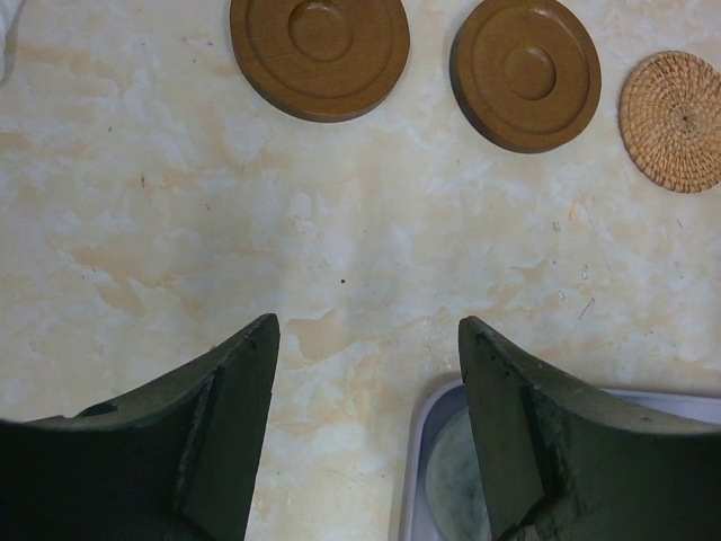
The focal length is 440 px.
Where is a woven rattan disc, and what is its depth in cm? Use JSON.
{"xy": [669, 112], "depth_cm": 32.2}
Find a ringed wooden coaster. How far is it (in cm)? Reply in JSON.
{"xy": [323, 59], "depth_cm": 26.9}
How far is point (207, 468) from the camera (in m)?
0.09
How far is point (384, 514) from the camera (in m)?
0.27
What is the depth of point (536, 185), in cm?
30.1
